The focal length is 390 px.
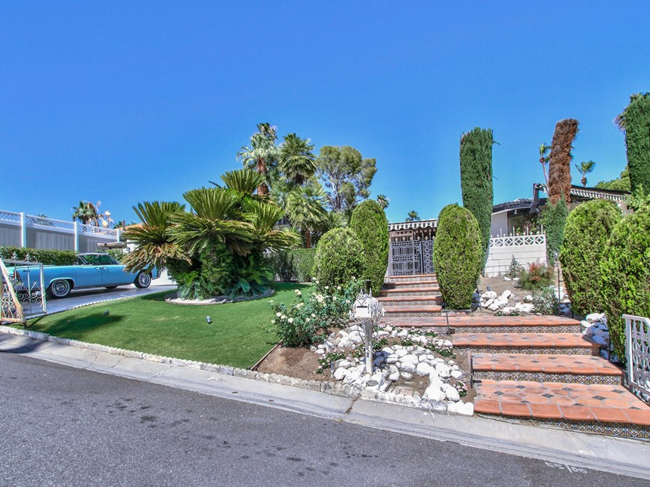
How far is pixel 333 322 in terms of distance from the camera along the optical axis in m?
6.78

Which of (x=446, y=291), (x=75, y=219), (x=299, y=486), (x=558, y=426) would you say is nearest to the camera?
(x=299, y=486)

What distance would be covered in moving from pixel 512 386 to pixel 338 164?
89.9 ft

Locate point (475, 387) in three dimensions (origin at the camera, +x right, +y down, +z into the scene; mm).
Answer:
(1781, 1703, 4517)

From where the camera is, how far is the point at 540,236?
13.7 meters

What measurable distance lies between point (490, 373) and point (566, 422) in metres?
1.14

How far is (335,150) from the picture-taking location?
30453 mm

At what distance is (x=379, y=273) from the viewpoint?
924cm

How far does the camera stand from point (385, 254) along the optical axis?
9437 millimetres

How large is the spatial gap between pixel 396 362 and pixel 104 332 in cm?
551

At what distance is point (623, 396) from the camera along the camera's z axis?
399 cm

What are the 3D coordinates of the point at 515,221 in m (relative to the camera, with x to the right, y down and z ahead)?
(11.23, -1.29, 22.61)

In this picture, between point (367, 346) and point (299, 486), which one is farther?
point (367, 346)

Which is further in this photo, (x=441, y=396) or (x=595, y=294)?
(x=595, y=294)

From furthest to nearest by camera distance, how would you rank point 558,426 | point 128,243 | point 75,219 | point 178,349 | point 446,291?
point 75,219
point 128,243
point 446,291
point 178,349
point 558,426

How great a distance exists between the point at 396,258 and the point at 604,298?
9446 mm

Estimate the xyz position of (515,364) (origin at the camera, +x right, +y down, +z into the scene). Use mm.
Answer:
(2398, 1524, 4814)

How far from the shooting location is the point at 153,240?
10.8 metres

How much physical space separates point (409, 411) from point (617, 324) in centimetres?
264

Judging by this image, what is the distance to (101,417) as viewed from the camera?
3927 millimetres

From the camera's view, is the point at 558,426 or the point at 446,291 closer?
the point at 558,426

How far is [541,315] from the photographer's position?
690 centimetres

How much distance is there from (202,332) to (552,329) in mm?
5970
